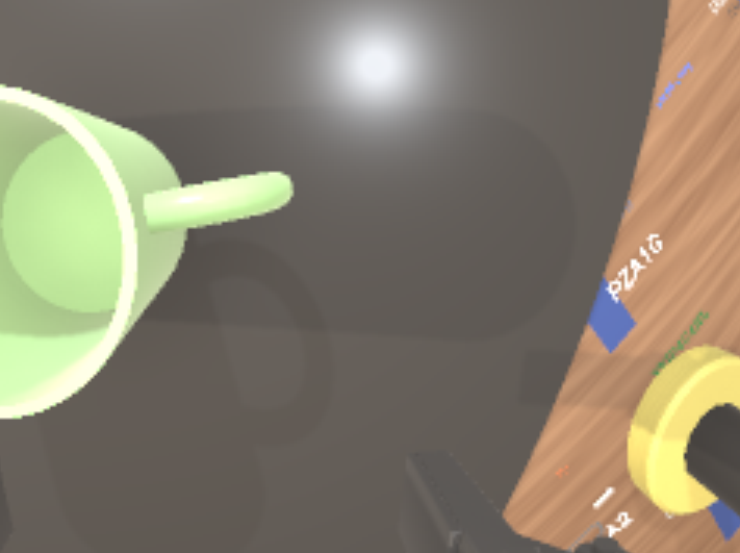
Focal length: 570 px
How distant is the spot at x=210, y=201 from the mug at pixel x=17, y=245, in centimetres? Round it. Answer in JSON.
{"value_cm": 12}

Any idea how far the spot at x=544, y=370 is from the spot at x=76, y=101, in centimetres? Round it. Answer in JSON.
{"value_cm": 23}

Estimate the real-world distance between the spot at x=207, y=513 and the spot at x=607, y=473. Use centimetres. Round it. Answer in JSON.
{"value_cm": 20}

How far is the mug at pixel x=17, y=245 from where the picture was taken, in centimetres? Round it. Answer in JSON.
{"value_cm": 19}

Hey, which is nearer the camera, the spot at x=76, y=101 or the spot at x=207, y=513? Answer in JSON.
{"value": "spot at x=76, y=101"}

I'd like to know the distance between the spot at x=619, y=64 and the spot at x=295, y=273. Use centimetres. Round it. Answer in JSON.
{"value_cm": 17}

